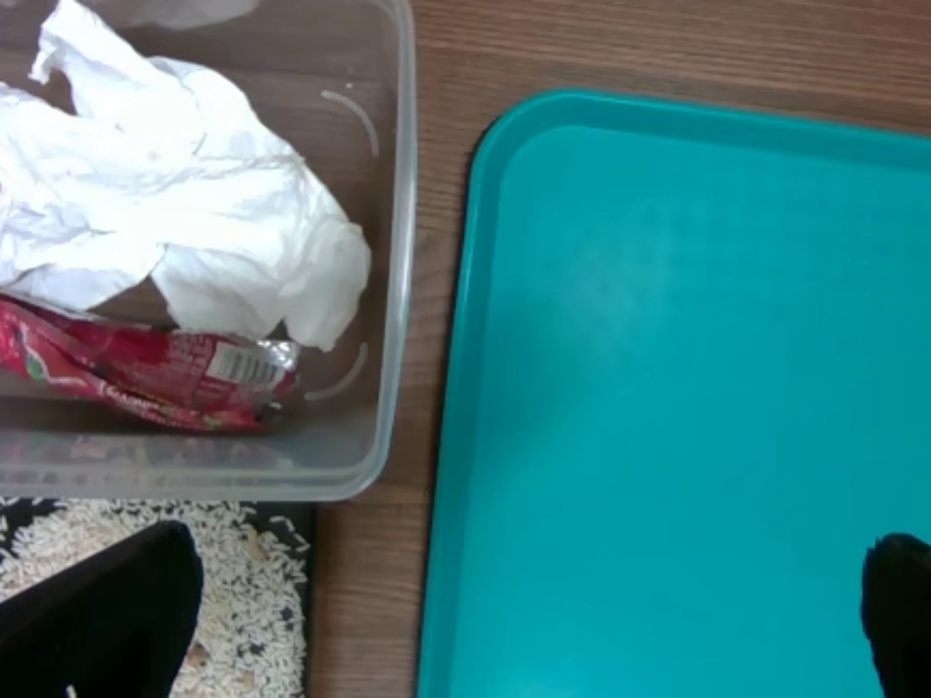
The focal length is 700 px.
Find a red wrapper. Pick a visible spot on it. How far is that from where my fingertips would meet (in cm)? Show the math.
Where the fingertips would meet: at (528, 561), depth ~ 9.5 cm
Red wrapper: at (193, 380), depth ~ 30.7 cm
Ahead = object depth - fingertip depth = 30.7 - 9.5 = 21.2 cm
Right of the fingertips ~ -15.0 cm
Down from the fingertips ~ -0.5 cm
Straight-line distance = sqrt(ahead**2 + right**2 + down**2) = sqrt(21.2**2 + (-15.0)**2 + (-0.5)**2) = 26.0 cm
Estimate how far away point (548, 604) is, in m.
0.35
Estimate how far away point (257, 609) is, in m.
0.33
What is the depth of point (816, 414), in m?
0.36
